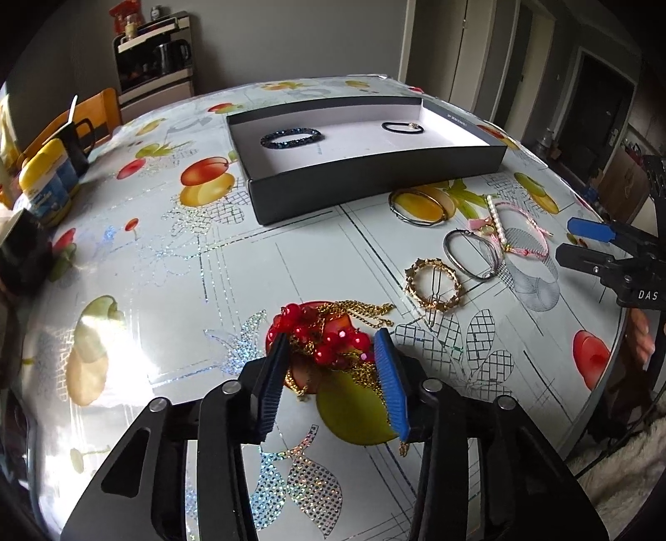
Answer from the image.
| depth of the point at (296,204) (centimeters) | 18.1 |
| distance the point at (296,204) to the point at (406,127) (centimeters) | 24.8 |
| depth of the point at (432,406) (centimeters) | 6.8 |
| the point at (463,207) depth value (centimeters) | 21.1 |
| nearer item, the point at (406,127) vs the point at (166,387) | point at (166,387) |
